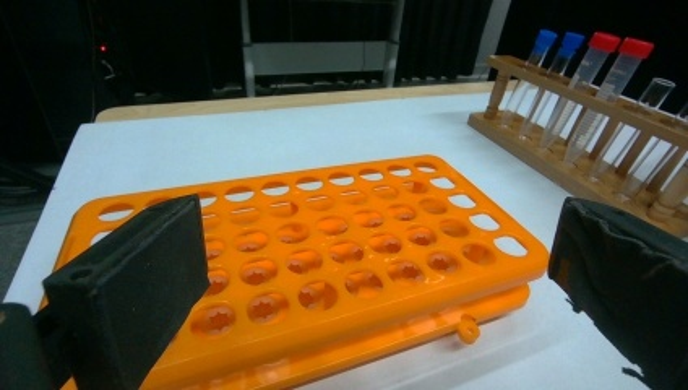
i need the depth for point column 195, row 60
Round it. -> 155cm
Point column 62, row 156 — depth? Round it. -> 125cm
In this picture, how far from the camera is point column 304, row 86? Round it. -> 225cm
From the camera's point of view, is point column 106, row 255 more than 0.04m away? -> yes
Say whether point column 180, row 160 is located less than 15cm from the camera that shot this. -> no
